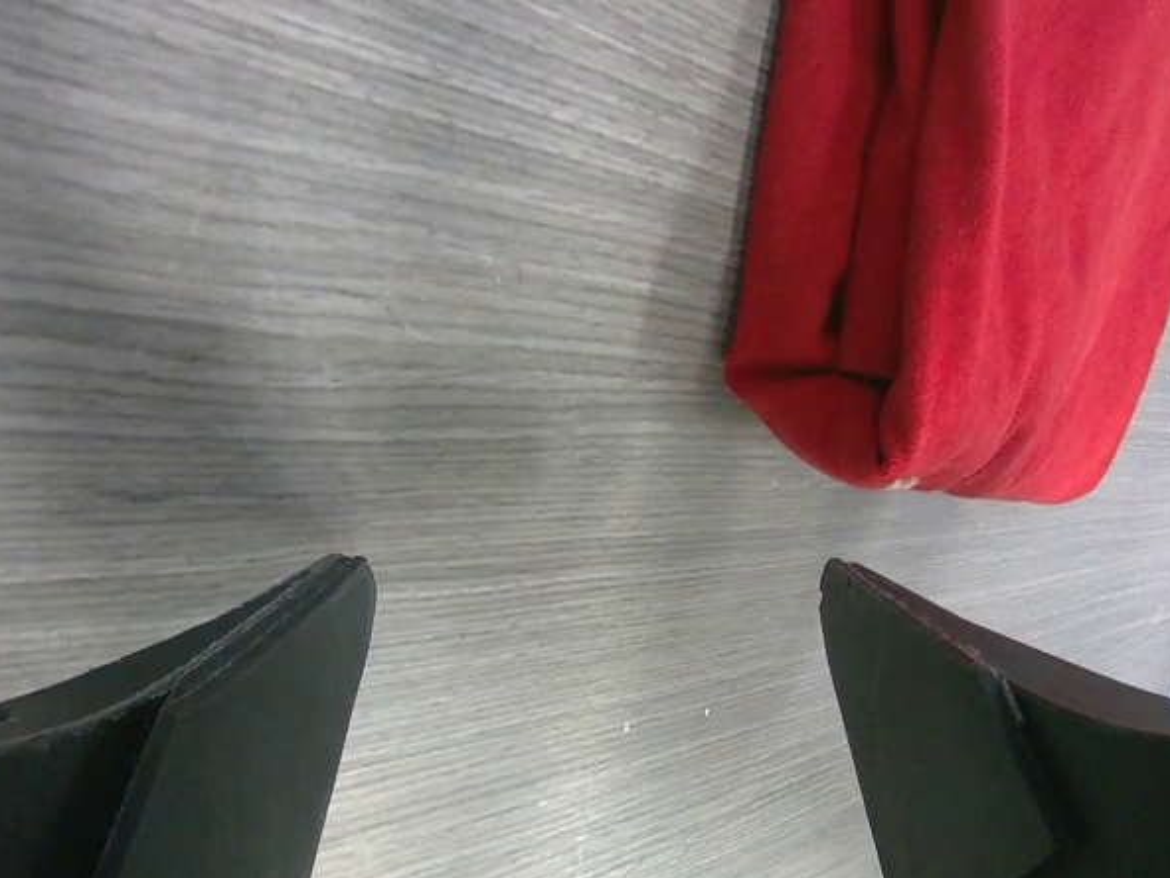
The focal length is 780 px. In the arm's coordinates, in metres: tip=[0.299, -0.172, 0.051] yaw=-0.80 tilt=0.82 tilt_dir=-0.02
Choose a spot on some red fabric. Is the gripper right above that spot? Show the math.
Red fabric: pixel (987, 173)
Where the gripper would land: (495, 514)
Offset right in the image ≈ 0.085 m
Offset up in the image ≈ 0.073 m
Image right, in the arm's axes = (cos(yaw), sin(yaw)) = (cos(-0.80), sin(-0.80)) = (0.697, -0.717)
Image up, in the arm's axes = (-sin(yaw), cos(yaw)) = (0.717, 0.697)
Move = offset right · image right + offset up · image up = 0.085 · (0.697, -0.717) + 0.073 · (0.717, 0.697) = (0.112, -0.010) m
Goal = tip + move = (0.299, -0.172) + (0.112, -0.010) = (0.411, -0.182) m
Length of the move = √(0.112² + (-0.010)²) = 0.112 m
Lined up (within 0.02 m)? 0.112 ≥ 0.02, so no
